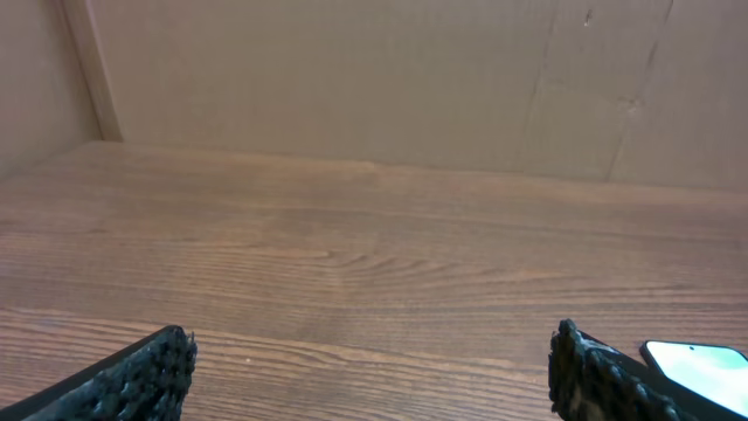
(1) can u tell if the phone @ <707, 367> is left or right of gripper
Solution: Right.
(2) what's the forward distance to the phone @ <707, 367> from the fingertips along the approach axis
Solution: About 13.7 cm.
